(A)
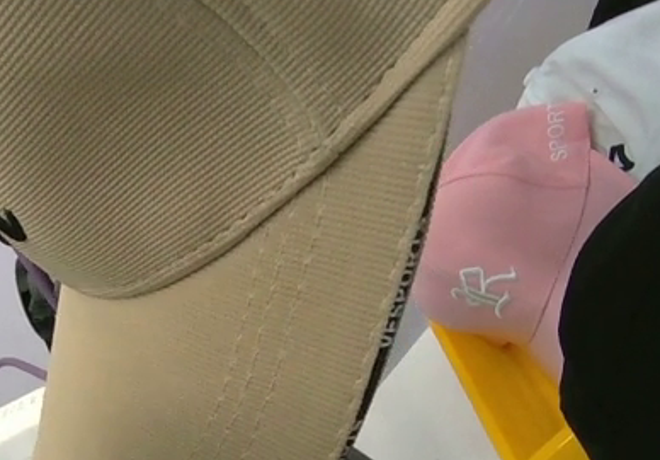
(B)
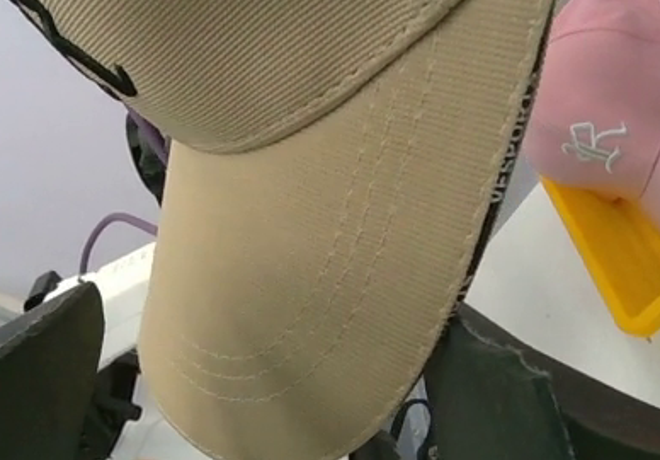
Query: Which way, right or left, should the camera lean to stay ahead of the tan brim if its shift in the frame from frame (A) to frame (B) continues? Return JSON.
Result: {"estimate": "right"}
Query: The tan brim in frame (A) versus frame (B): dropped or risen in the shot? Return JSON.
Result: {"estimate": "dropped"}
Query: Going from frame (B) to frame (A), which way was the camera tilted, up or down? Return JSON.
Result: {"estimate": "up"}
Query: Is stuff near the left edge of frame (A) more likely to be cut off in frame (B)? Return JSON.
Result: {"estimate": "no"}
